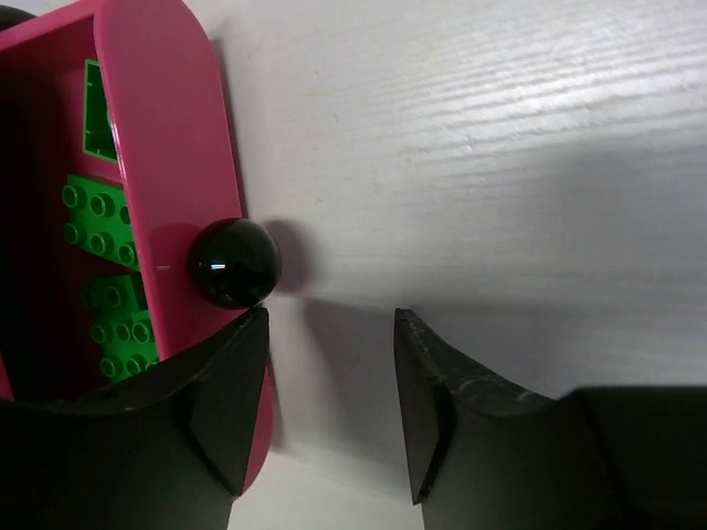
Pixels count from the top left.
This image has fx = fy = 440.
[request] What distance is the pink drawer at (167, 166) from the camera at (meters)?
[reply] 0.126m
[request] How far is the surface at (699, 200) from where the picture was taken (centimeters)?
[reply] 10.7cm
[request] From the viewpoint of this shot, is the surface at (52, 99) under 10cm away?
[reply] No
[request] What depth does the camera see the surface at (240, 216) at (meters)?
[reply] 0.159m
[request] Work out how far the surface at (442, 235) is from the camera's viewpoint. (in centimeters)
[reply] 13.8cm
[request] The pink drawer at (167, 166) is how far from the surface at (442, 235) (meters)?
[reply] 0.086m
